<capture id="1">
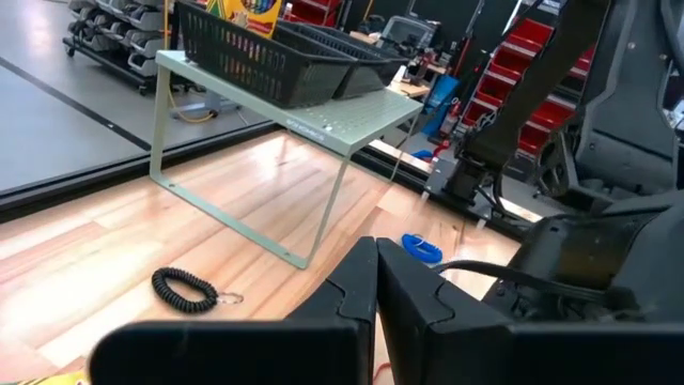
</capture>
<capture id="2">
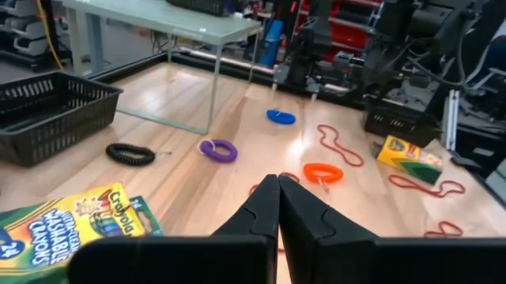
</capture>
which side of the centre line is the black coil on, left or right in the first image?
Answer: left
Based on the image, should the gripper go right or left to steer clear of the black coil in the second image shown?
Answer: right
